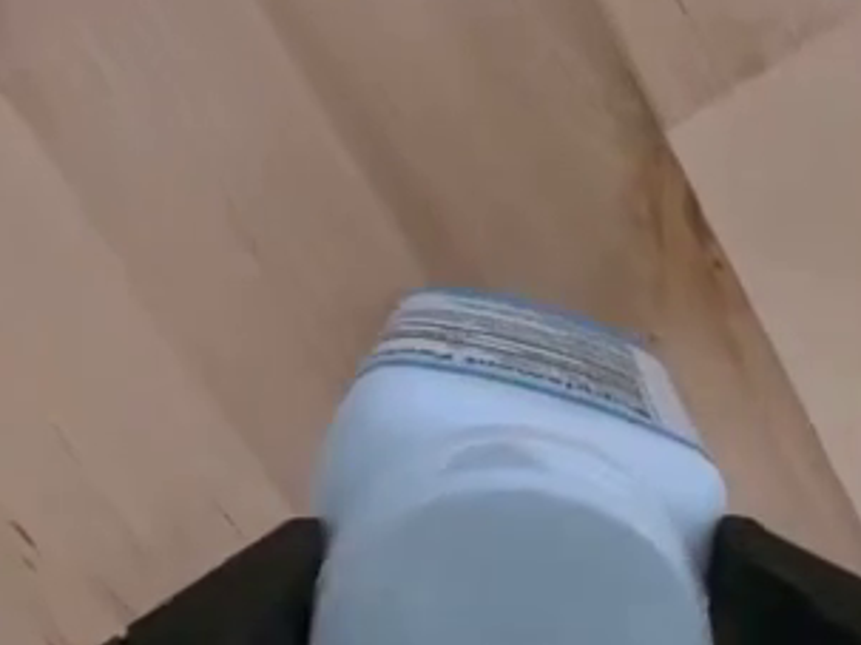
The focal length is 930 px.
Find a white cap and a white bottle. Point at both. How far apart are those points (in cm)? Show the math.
White cap: at (512, 603), depth ≈ 8.7 cm
White bottle: at (518, 475), depth ≈ 8.6 cm
Difference in the image plane ≈ 1.2 cm
Depth difference = 8.7 − 8.6 = 0.1 cm
Straight-line distance = √(difference in the image plane² + depth difference²) = √(1.2² + 0.1²) = 1.2 cm
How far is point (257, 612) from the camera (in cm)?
8.0
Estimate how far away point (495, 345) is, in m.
0.118
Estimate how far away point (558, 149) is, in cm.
15.3
